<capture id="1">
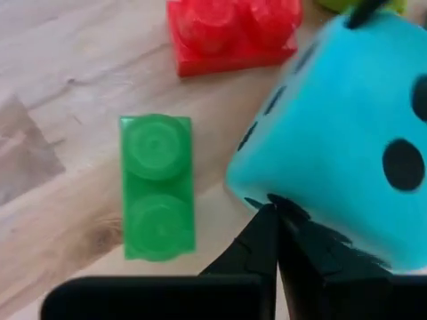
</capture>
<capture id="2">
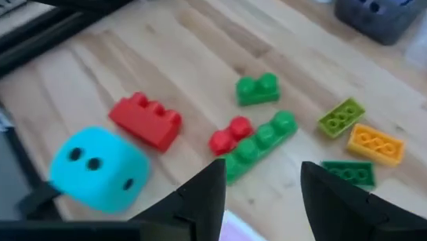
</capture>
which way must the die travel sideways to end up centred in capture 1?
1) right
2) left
2)
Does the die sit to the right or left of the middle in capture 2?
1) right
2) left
2)
